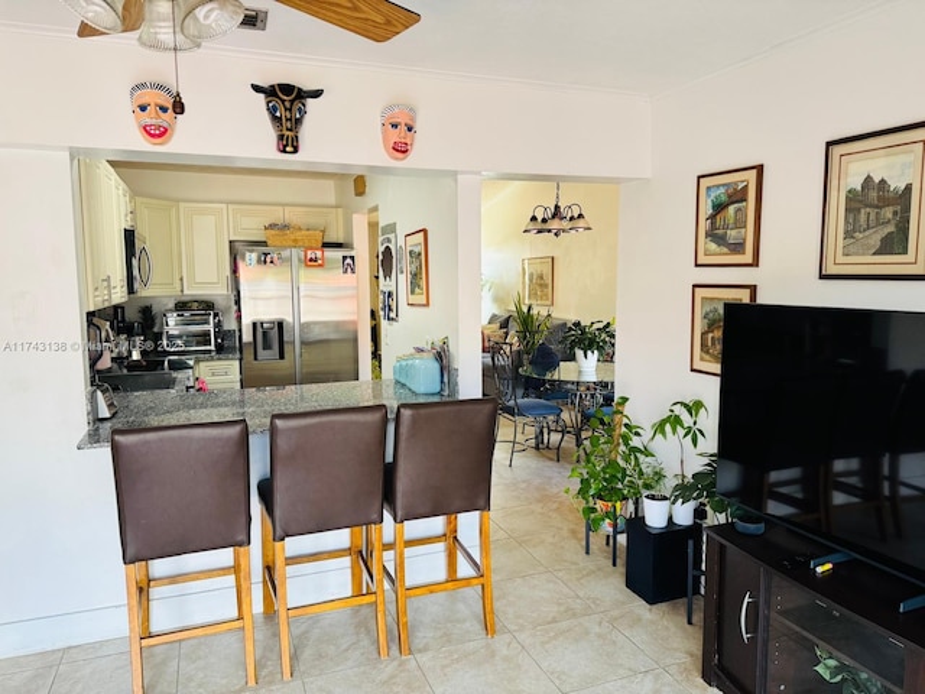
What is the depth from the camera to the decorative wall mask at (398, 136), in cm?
276.0
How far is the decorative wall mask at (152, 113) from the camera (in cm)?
241.4
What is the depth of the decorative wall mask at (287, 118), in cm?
259.6
